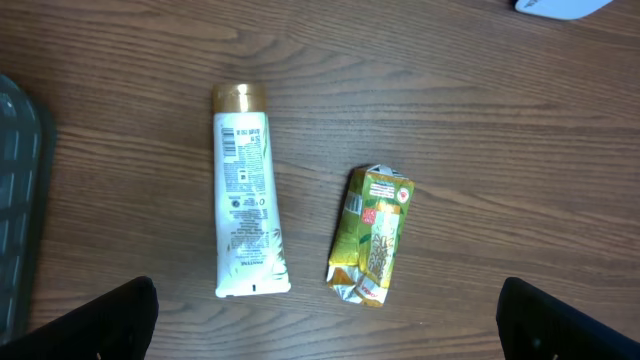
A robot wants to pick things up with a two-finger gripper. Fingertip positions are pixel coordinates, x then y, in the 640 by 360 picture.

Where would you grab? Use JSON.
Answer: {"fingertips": [[205, 195], [287, 194]]}

